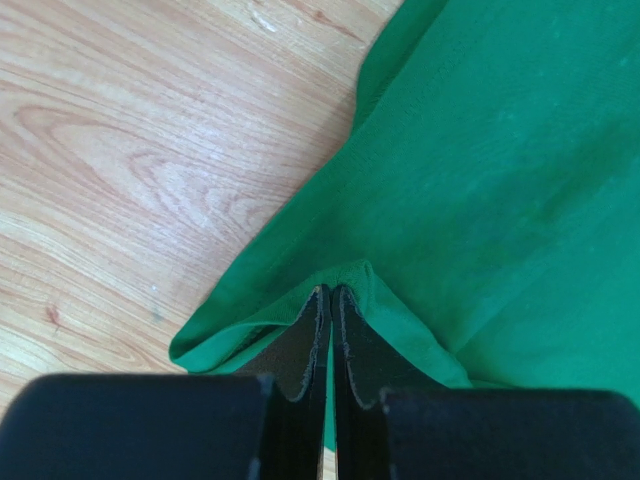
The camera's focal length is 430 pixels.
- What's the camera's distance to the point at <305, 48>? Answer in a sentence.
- The camera depth at the point at <305, 48> is 167 mm.
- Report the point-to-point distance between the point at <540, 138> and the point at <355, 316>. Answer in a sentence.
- The estimated distance from the point at <355, 316> to the point at <540, 138> is 125 mm.
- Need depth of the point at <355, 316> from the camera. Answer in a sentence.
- The point at <355, 316> has a depth from the camera of 113 mm.
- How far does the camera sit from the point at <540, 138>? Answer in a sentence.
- Looking through the camera, the point at <540, 138> is about 181 mm away.
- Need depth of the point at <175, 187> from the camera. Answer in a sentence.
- The camera sees the point at <175, 187> at a depth of 180 mm.
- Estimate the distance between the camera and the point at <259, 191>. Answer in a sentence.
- The image puts the point at <259, 191> at a depth of 182 mm.
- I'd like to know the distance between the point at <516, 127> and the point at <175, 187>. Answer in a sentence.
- Measured point to point, the point at <516, 127> and the point at <175, 187> are 144 mm apart.
